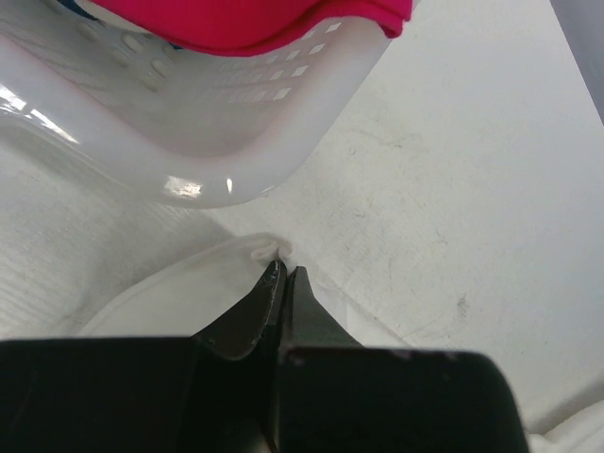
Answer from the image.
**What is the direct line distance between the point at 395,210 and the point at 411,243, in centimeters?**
2.9 centimeters

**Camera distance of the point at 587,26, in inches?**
13.4 inches

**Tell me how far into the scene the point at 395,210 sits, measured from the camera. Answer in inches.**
10.5 inches

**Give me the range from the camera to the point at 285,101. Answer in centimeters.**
11.5 centimeters

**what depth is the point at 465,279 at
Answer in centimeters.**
30.9 centimeters

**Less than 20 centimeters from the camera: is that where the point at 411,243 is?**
no

